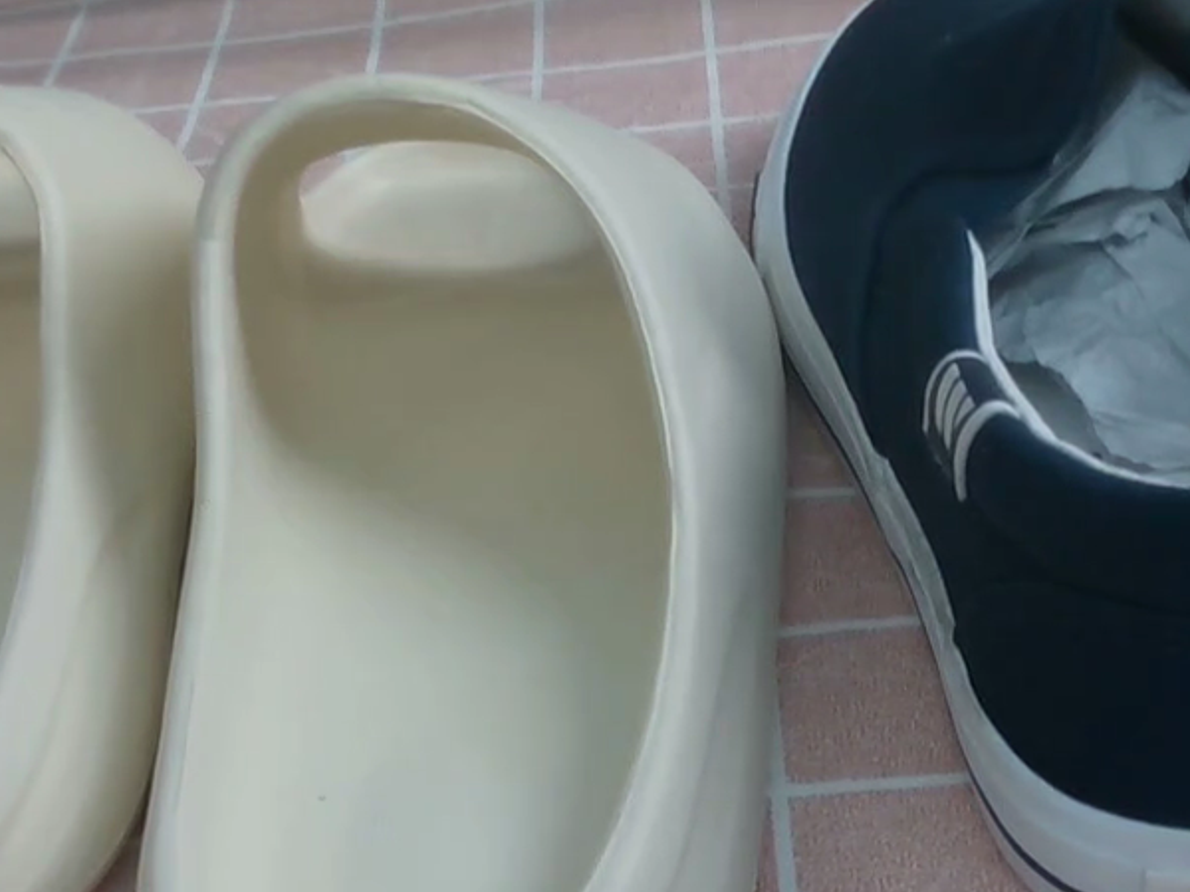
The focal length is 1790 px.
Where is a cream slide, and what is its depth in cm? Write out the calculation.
Position in the image: (467, 720)
Opposite edges: (182, 597), (773, 648)
Apparent span = √((773 - 182)² + (648 - 597)²) = 593 px
Physical span ≈ 9.7 cm
Distance from the camera = focal length × physical span / apparent span = 1790 × 9.7 / 593 = 29.3 cm
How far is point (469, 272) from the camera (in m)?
0.39
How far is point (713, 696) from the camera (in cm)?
27.4
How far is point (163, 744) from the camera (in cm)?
27.9
